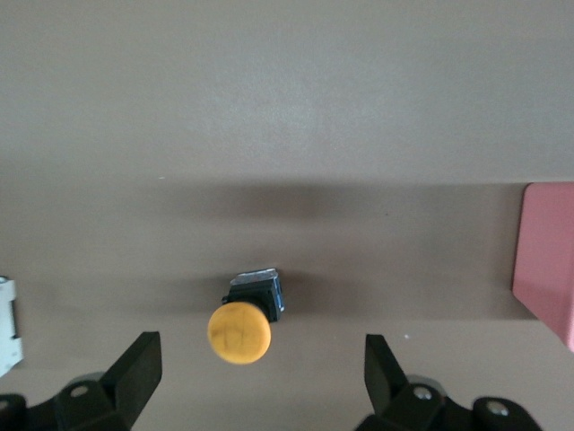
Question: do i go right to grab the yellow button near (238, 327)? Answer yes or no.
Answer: No.

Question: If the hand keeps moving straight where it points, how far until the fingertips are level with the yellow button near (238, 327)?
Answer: Around 0.043m.

